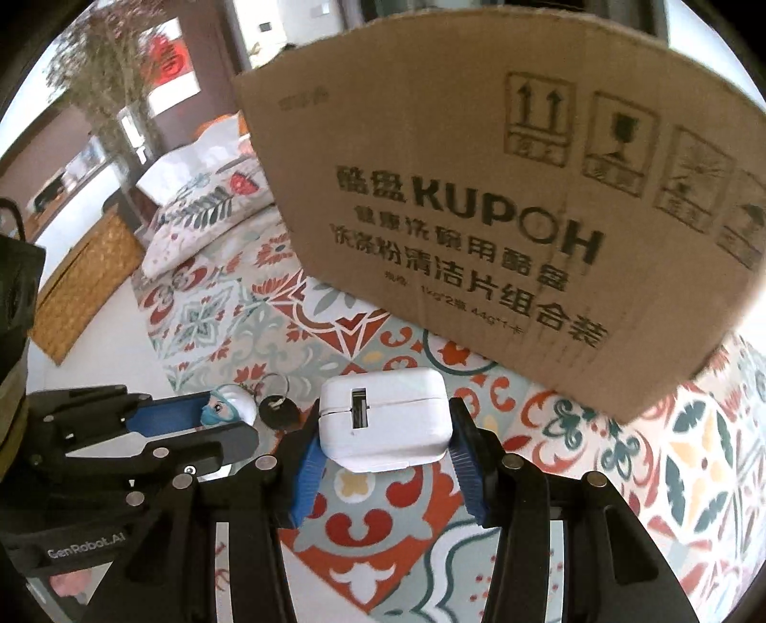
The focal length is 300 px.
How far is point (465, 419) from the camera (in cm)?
9.4
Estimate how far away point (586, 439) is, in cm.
11.6
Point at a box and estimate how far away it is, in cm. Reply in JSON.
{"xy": [546, 189], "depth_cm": 6.6}
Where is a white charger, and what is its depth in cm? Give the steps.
Pixel: (389, 420)
Endpoints: (318, 428), (449, 414)
Apparent size = √((449 - 318)² + (428 - 414)²) = 132 px
Physical size ≈ 4.2 cm
Depth = focal length × physical size / apparent size = 300 × 4.2 / 132 = 9.5 cm
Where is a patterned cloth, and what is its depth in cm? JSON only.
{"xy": [395, 541], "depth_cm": 10.6}
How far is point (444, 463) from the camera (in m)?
0.12
